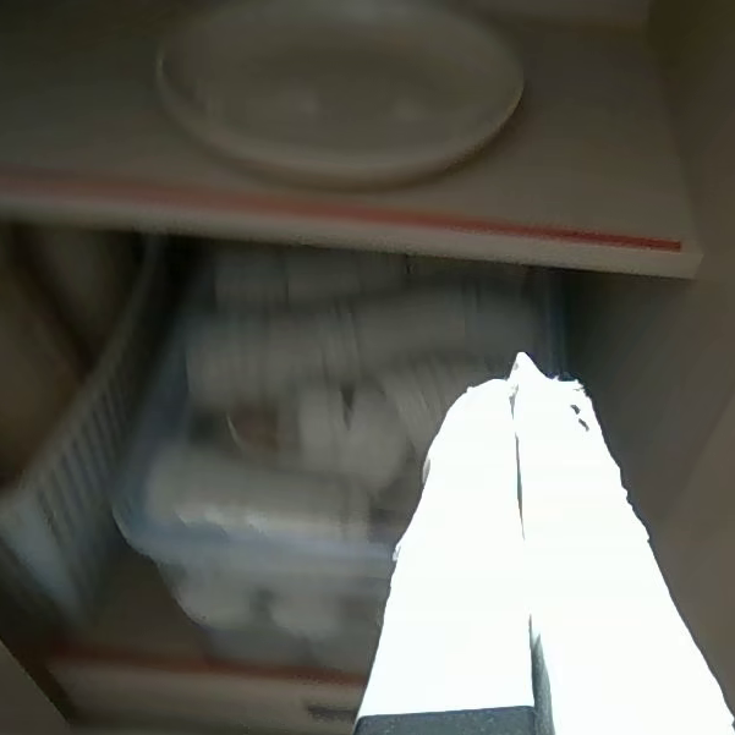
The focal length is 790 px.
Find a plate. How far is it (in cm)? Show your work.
Position in the image: (340, 84)
Edge pixels: (164, 93), (522, 93)
Apparent span = 522 − 164 = 358 px
Physical span ≈ 19.5 cm
Depth = focal length × physical span ÷ apparent span = 790 × 19.5 ÷ 358 = 43.0 cm
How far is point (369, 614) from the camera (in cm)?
60.2
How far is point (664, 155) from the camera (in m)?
0.452
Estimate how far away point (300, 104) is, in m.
0.453
